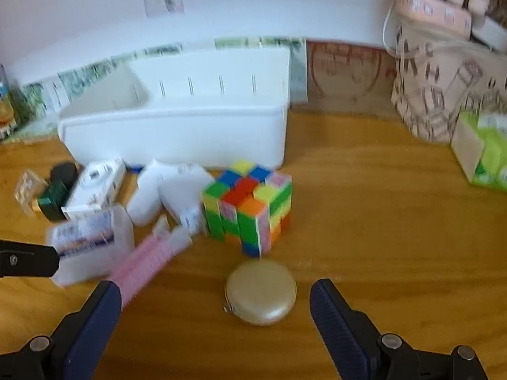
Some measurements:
How far away from the viewer does the gold case sit?
Answer:
about 0.197 m
Now find how far the cube at (247, 205) is from the gold case at (261, 298).
Answer:
about 0.069 m
width of the gold case?
Answer:
about 0.053 m
